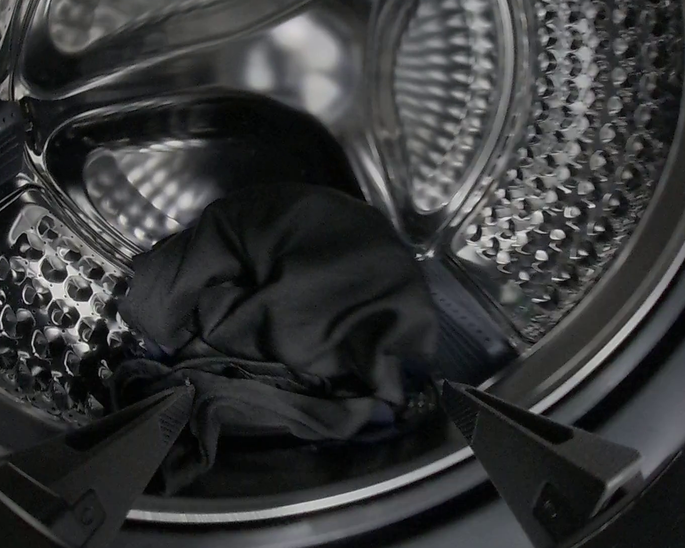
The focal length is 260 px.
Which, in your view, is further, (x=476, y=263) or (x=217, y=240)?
(x=476, y=263)

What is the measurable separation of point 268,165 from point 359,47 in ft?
0.380

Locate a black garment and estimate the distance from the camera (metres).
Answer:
(283, 293), 0.115 metres

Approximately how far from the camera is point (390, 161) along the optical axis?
0.224 metres

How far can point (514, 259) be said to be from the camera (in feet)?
0.798

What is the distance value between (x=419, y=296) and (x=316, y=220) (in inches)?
2.41

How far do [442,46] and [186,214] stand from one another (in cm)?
33.2

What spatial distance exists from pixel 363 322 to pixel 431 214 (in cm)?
23.1

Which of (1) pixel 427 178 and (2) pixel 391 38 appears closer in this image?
(2) pixel 391 38

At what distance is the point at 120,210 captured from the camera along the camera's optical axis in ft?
0.628

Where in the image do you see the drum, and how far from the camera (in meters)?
(534,123), 0.209 meters

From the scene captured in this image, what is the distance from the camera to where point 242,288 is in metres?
0.125

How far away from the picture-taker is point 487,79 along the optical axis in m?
0.234

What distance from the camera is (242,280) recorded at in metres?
0.127

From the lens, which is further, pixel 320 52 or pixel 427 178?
pixel 427 178

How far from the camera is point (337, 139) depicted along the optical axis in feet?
0.628

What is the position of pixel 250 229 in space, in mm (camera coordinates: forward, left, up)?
(130, 48, 23)

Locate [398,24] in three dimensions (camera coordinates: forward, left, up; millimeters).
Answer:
(146, -49, 186)

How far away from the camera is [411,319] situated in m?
0.117
